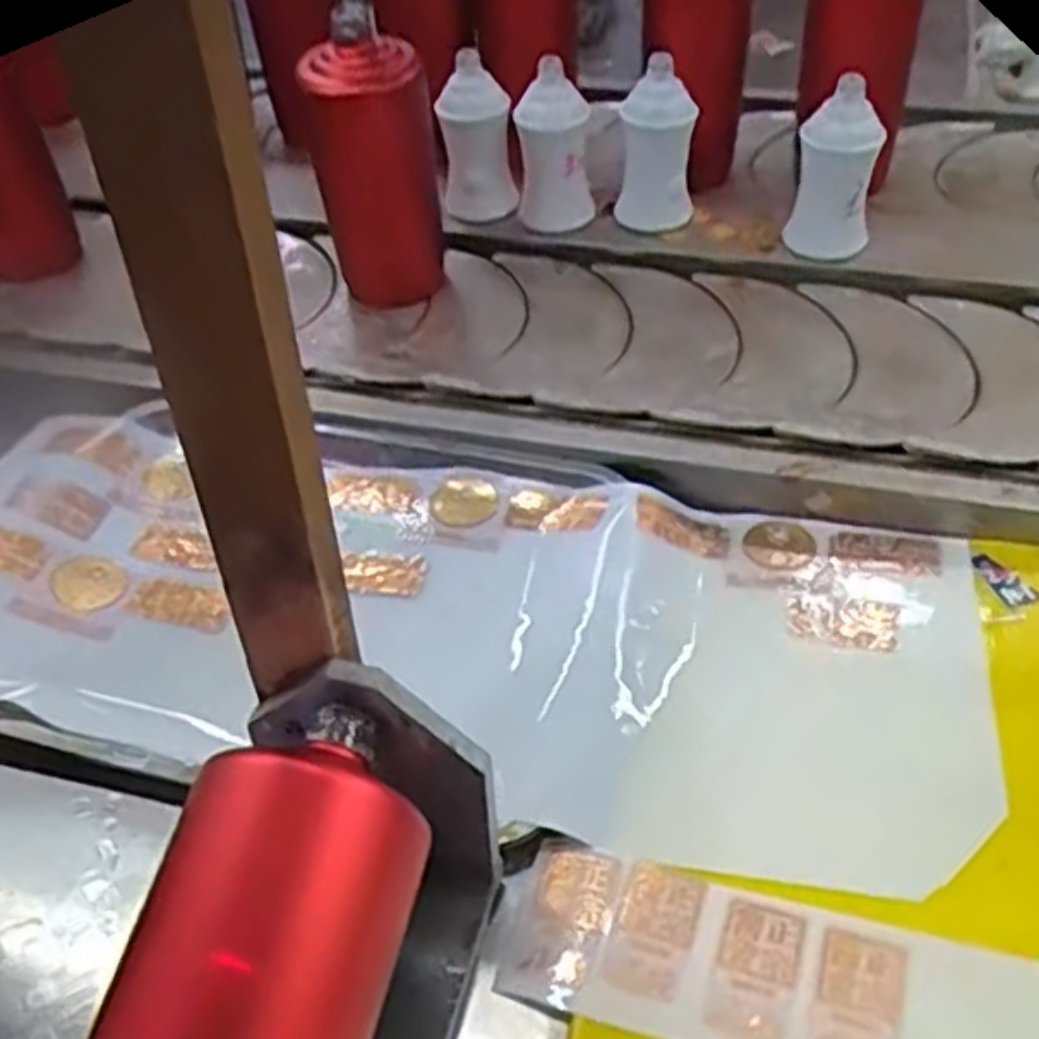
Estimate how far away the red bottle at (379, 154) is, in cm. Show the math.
Edge pixels: (357, 42), (402, 307)
Actual size ≈ 19.5 cm
Apparent size = sqrt((402 - 357)^2 + (307 - 42)^2) = 269 px
Focal length ≈ 1040 px
Distance = focal length * actual size / apparent size = 1040 * 19.5 / 269 = 75.4 cm
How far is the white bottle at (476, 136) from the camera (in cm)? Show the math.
Edge pixels: (467, 47), (482, 224)
Actual size ≈ 14.4 cm
Apparent size = sqrt((482 - 467)^2 + (224 - 47)^2) = 178 px
Distance = focal length * actual size / apparent size = 1040 * 14.4 / 178 = 84.1 cm
